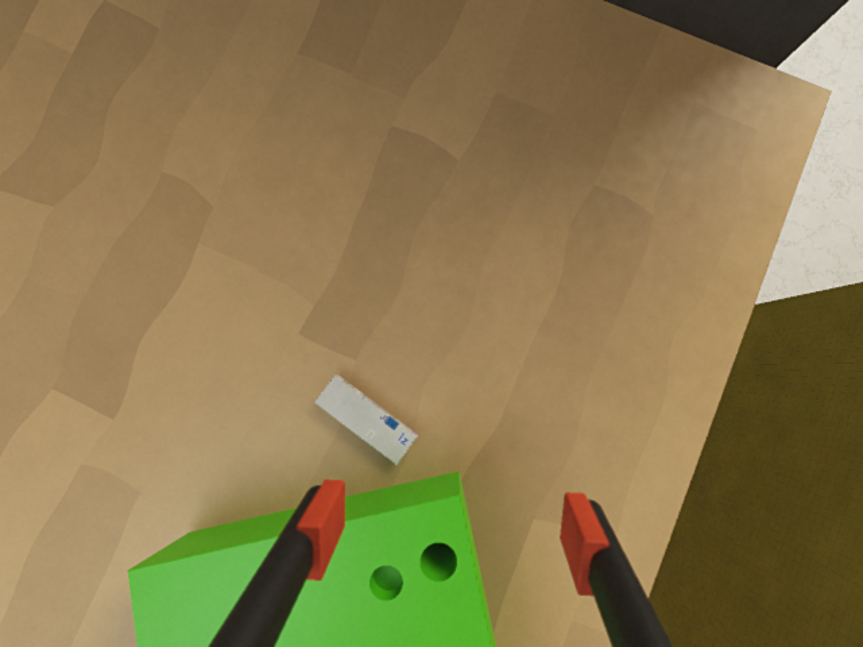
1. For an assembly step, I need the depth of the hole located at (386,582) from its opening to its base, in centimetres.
1.1
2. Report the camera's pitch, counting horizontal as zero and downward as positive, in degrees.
83
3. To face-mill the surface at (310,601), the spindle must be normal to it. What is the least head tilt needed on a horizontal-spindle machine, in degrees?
90
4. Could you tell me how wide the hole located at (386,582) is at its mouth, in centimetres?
1.9
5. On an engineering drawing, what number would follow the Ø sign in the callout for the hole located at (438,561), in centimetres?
2.1
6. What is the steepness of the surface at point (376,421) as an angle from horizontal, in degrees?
0
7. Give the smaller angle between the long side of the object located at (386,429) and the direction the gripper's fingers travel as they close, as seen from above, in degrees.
33
